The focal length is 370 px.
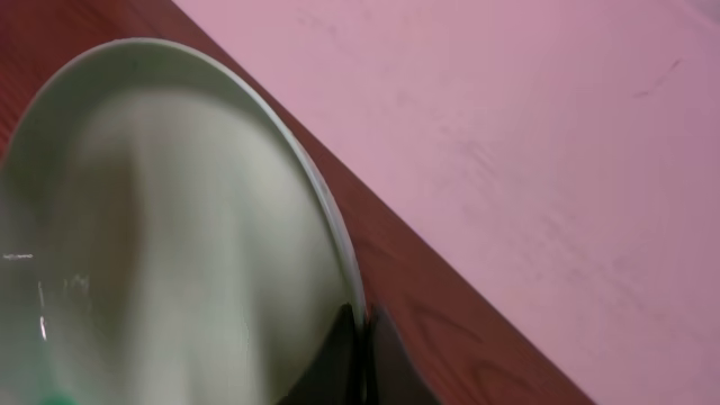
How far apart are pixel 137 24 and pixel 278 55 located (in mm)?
205

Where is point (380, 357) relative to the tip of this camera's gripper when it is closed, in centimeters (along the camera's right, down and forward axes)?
(0.5, -0.6, -2.8)

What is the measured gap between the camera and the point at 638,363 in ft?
1.361

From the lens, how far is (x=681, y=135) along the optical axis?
31.9 cm

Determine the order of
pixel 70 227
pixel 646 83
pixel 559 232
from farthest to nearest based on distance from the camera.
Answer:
pixel 559 232 → pixel 646 83 → pixel 70 227

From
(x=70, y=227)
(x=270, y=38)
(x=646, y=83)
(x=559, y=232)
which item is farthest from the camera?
(x=270, y=38)

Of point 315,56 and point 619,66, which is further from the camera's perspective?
point 315,56

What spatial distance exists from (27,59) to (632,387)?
30.70 inches

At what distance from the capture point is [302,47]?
0.488m

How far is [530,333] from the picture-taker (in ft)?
1.552

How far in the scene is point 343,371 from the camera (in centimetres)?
6.2

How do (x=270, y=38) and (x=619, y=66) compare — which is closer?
(x=619, y=66)

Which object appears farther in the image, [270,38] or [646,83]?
[270,38]

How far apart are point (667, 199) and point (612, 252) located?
0.242 ft

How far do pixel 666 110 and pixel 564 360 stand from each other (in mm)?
318

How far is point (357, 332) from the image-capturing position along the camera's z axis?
0.081 m

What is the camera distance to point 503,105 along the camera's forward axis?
1.262 ft

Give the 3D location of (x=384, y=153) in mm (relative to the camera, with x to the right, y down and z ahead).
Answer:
(36, -63, 484)

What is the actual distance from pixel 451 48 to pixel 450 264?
27.3 cm

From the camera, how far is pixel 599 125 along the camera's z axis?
1.139ft

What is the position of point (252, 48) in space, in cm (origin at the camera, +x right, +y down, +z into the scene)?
(-15.3, -22.3, 53.3)

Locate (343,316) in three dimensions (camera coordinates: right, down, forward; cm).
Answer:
(-0.3, 2.7, 8.4)

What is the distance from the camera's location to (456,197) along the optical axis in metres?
0.454

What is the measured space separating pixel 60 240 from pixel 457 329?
39.7 centimetres

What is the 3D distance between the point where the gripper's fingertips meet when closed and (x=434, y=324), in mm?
358

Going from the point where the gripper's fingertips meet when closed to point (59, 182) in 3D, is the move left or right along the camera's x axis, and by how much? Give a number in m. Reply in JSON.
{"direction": "left", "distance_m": 0.127}

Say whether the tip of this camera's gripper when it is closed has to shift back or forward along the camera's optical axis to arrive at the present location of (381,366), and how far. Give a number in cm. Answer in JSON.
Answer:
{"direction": "back", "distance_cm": 3.1}
